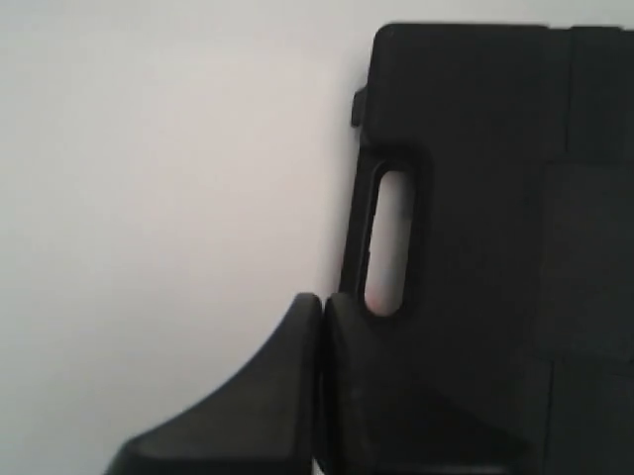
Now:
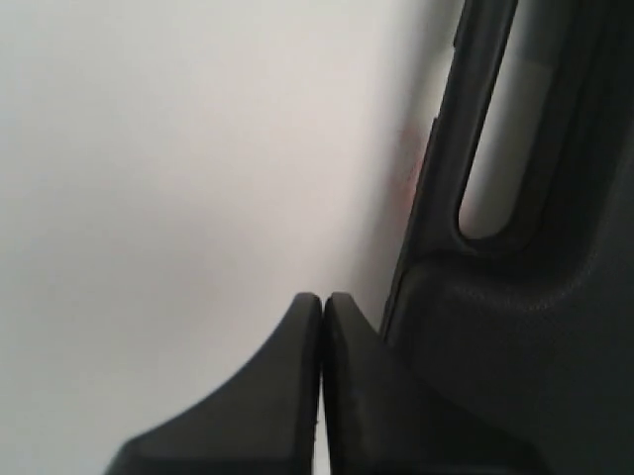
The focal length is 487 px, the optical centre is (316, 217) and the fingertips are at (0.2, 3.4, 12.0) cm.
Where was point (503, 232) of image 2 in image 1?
[395, 309]
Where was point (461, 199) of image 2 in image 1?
[363, 283]
